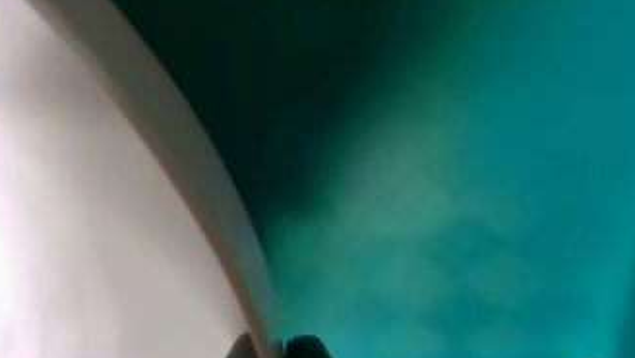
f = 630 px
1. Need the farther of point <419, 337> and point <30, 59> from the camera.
point <419, 337>
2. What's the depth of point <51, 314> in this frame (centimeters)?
10.9
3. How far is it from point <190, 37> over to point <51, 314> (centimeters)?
5.6
